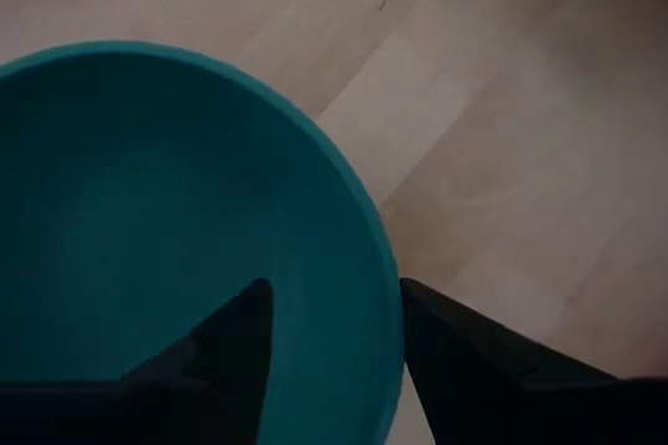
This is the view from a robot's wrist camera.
What's the distance between the gripper's fingertips and the teal bowl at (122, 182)? [m] A rough figure will do.
Roughly 0.10 m
